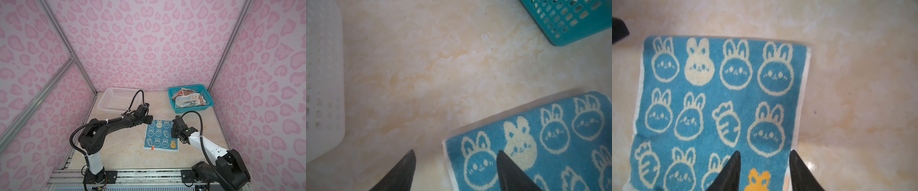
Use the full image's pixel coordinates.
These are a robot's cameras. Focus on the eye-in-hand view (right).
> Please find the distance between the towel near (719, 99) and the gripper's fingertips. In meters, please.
0.104
